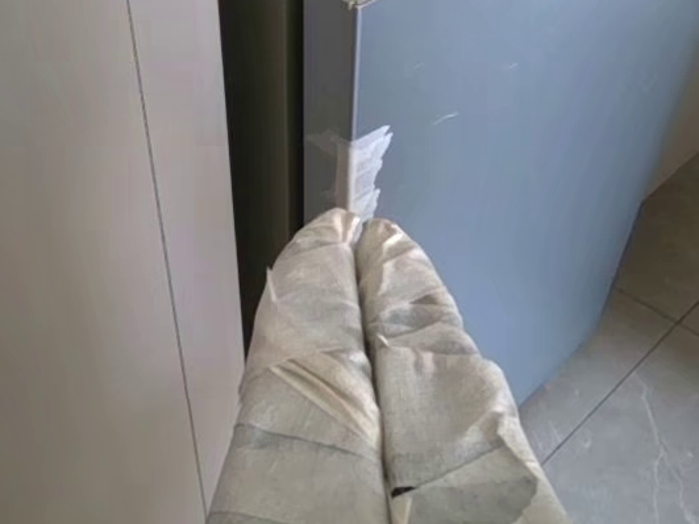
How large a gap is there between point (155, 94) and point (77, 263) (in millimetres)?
122

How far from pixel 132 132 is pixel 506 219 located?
42.9 centimetres

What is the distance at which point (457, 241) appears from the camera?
0.792m

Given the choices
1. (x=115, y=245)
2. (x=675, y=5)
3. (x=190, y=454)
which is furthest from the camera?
(x=675, y=5)

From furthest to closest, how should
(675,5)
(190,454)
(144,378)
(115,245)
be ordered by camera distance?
(675,5), (190,454), (144,378), (115,245)

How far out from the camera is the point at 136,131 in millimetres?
538

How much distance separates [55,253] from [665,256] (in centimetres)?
124.1

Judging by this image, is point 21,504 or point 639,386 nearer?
point 21,504

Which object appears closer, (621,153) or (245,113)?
(245,113)

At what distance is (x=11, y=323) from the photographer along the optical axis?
0.534m

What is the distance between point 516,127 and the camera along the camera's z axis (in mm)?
766

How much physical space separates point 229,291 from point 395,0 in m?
0.280

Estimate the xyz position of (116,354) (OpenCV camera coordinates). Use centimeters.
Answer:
(-17.8, 6.9, 63.2)

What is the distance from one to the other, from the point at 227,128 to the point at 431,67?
159 mm

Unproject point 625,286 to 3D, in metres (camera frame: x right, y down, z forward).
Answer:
(0.450, 0.041, 1.483)

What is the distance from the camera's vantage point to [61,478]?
0.655 m

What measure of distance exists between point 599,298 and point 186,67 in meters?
0.883

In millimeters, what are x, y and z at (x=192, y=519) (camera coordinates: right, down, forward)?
(-163, 261, 858)

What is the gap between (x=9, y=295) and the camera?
521 millimetres

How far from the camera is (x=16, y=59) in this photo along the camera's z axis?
0.444 meters

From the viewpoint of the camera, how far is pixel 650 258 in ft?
5.034

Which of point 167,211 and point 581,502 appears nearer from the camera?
point 167,211

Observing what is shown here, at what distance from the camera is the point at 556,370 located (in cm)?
132.5
